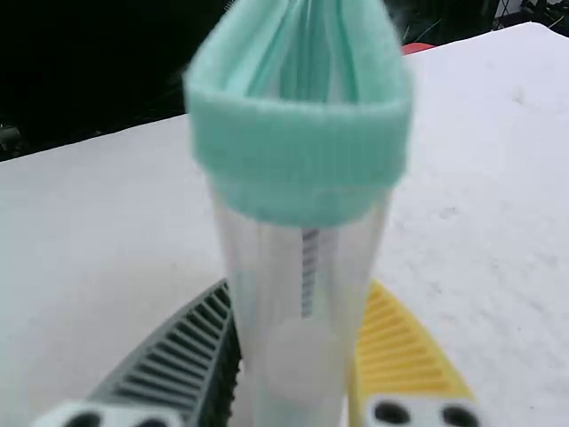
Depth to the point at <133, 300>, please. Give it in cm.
Roughly 27.3 centimeters.
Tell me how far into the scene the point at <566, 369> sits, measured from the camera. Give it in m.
About 0.225 meters from the camera.
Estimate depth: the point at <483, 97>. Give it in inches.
Maybe 17.6 inches.
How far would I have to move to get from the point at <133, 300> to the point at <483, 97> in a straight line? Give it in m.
Straight line: 0.410 meters.
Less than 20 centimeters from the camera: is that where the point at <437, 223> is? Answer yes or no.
no
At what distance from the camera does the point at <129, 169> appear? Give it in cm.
The point at <129, 169> sits about 37.9 centimeters away.
